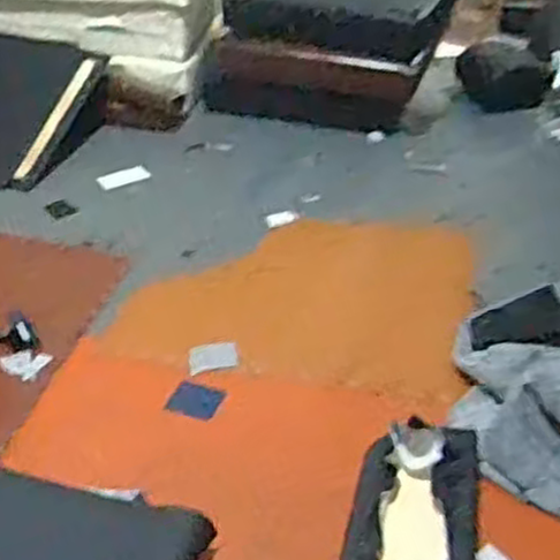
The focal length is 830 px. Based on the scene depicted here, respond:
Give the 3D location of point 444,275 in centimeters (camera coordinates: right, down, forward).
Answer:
(31.7, 0.1, 174.0)

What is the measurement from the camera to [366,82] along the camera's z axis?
81.76 inches

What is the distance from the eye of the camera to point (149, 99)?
2.044 meters

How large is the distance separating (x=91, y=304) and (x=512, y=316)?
772 mm

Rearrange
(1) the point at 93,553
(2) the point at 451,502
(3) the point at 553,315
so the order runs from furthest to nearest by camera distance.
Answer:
(3) the point at 553,315 > (2) the point at 451,502 > (1) the point at 93,553

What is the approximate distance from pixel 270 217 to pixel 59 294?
49.0 centimetres

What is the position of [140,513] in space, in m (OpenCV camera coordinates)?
(-0.187, 0.313, 1.076)

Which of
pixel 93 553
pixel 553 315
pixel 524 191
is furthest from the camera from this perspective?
pixel 524 191

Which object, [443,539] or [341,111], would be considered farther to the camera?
[341,111]

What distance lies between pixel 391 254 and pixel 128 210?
1.794 feet

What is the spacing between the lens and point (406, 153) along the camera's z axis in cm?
200.3

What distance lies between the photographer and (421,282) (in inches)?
68.96

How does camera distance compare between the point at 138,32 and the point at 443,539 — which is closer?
the point at 443,539

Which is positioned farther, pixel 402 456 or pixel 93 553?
pixel 402 456

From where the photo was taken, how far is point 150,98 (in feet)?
6.700

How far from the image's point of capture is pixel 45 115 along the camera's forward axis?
1.996m

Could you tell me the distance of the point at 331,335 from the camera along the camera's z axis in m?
1.760

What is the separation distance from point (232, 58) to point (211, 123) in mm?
208

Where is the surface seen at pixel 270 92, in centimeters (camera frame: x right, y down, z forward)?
(-3.4, -42.9, 207.1)

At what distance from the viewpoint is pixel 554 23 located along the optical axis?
93.53 inches

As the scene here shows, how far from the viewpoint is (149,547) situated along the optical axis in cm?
102.2

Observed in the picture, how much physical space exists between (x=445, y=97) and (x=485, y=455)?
40.81 inches

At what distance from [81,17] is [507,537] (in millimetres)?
1562
